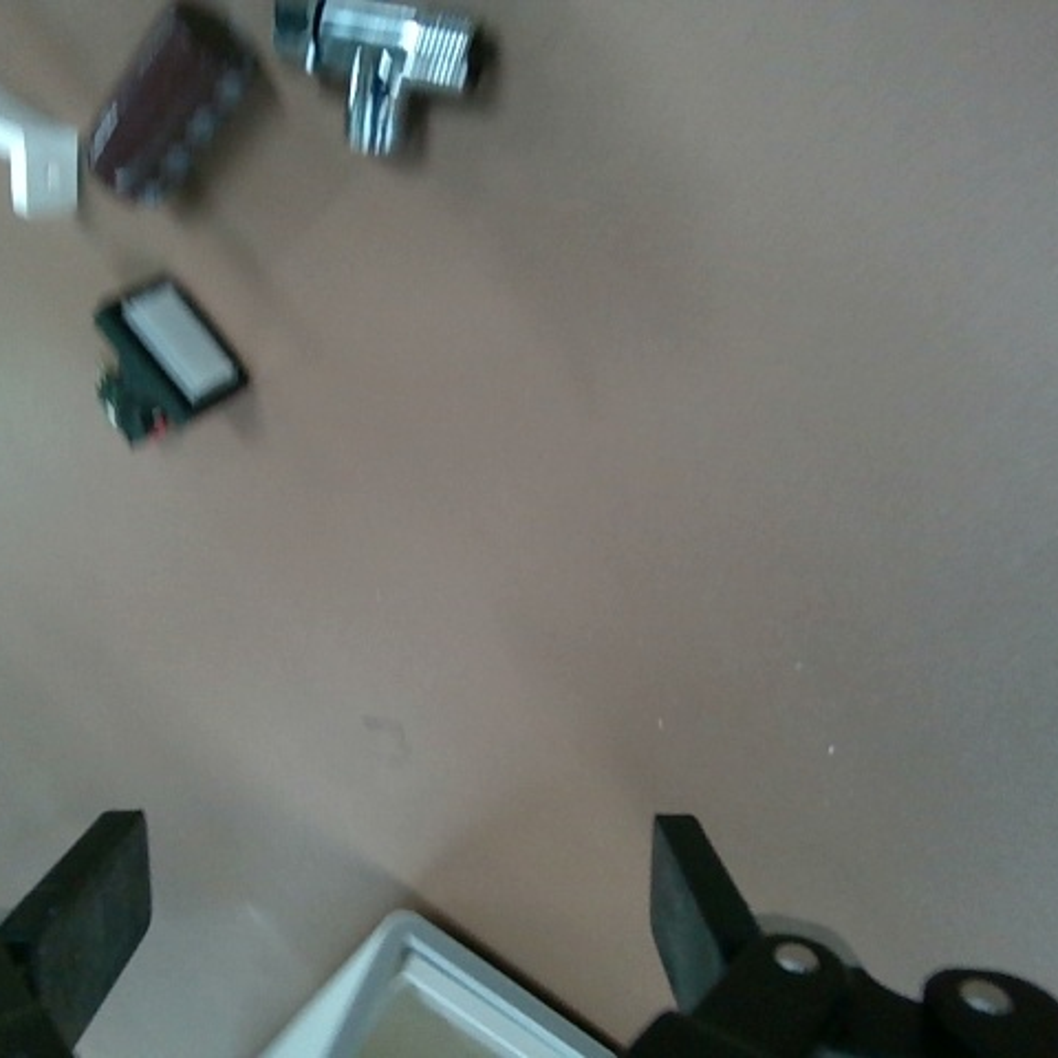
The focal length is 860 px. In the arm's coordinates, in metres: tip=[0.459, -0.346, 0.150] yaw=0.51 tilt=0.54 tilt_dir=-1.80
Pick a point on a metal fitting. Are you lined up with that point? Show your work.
Metal fitting: pixel (395, 49)
Where the gripper would land: (592, 524)
Offset right in the picture ~ -0.057 m
Offset up in the picture ~ 0.144 m
Picture right, in the arm's axes = (cos(yaw), sin(yaw)) = (cos(0.51), sin(0.51)) = (0.873, 0.488)
Picture up, in the arm's axes = (-sin(yaw), cos(yaw)) = (-0.488, 0.873)
Move = offset right * picture right + offset up * picture up = -0.057 * (0.873, 0.488) + 0.144 * (-0.488, 0.873) = (-0.120, 0.098) m
Goal = tip + move = (0.459, -0.346) + (-0.120, 0.098) = (0.339, -0.248) m
Length of the move = sqrt((-0.120)**2 + 0.098**2) = 0.155 m
Lined up (within 0.02 m)? 0.155 >= 0.02, so no
